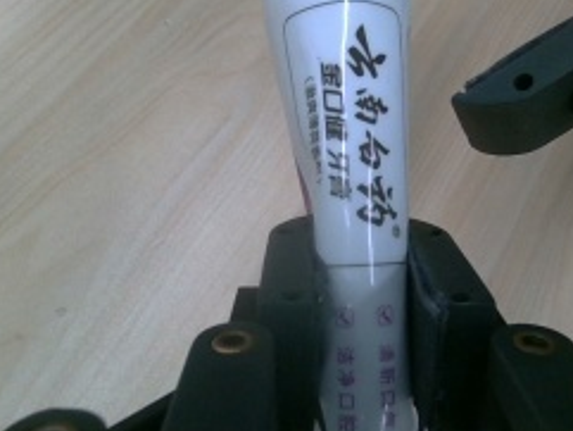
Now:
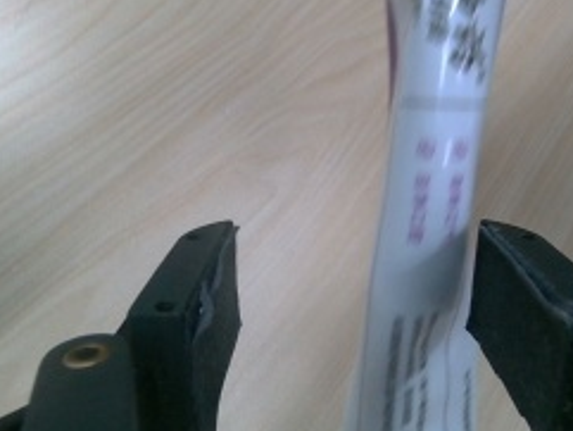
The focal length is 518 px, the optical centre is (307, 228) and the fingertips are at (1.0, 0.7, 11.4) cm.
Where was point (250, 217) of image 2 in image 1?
[205, 144]
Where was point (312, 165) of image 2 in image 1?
[271, 80]
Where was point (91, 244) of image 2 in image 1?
[26, 186]
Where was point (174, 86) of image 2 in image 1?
out of view
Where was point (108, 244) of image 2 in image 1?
[45, 185]
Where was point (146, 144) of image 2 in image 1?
[78, 66]
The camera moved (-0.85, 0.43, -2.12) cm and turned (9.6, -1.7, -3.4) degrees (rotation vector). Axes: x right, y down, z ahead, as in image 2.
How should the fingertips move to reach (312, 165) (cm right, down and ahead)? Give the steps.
In image 1: (271, 80)
Lens distortion: small
Corrected for the turn = (271, 80) rotated by (-9.6, 1.7, 3.4) degrees = (293, 169)
Shift in x = 293 - 312 = -19 px
Pixels from centre = 293 - 307 = -14 px
Depth = (focal length * move right - pixels from centre * move ahead) / shift = (518 * (-0.85) - (-14) * (-2.12)) / (-19) = (-440.3 - 29.68) / (-19) = -469.98 / (-19) = 24.7 cm
Right of the camera = (x - centre x) * depth / focal length = (312 - 307) * 24.7 / 518 = 0.2 cm
Down from the camera = (y - centre y) * depth / focal length = (165 - 228) * 24.7 / 518 = -3.0 cm
From the fingertips = (right, down, depth) - fingertips = (0.2, -3.0, 24.7) - (1.0, 0.7, 11.4) = (-0.8, -3.7, 13.3) cm
Is that point where the fingertips would close? no
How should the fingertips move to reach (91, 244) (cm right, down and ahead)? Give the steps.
In image 1: (26, 186)
Lens distortion: small
Corrected for the turn = (26, 186) rotated by (-9.6, 1.7, 3.4) degrees = (47, 257)
Shift in x = 47 - 91 = -44 px
Pixels from centre = 47 - 307 = -260 px
Depth = (focal length * move right - pixels from centre * move ahead) / shift = (518 * (-0.85) - (-260) * (-2.12)) / (-44) = (-440.3 - 551.2) / (-44) = -991.5 / (-44) = 22.5 cm
Right of the camera = (x - centre x) * depth / focal length = (91 - 307) * 22.5 / 518 = -9.4 cm
Down from the camera = (y - centre y) * depth / focal length = (244 - 228) * 22.5 / 518 = 0.7 cm
From the fingertips = (right, down, depth) - fingertips = (-9.4, 0.7, 22.5) - (1.0, 0.7, 11.4) = (-10.4, 0.0, 11.1) cm
Is that point where the fingertips would close? no
